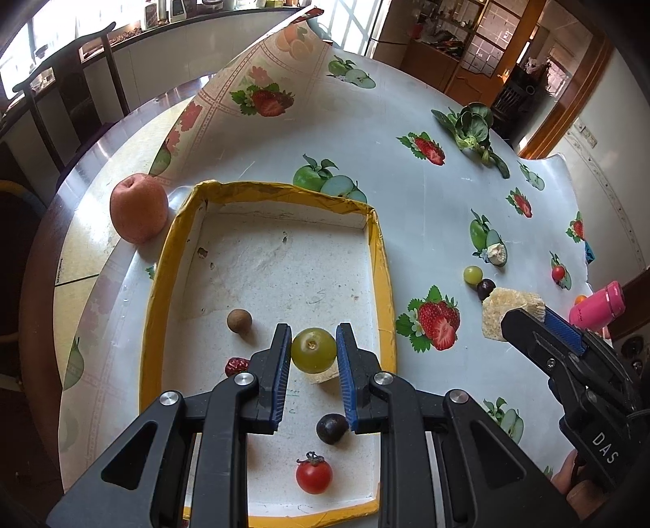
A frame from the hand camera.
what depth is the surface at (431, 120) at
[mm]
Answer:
363 millimeters
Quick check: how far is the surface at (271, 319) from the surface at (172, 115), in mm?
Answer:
469 millimeters
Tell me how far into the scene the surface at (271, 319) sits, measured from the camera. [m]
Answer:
0.219 meters
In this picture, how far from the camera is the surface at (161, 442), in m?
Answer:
0.047 meters
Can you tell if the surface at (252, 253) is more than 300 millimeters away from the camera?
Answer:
no
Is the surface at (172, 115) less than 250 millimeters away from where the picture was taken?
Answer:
no
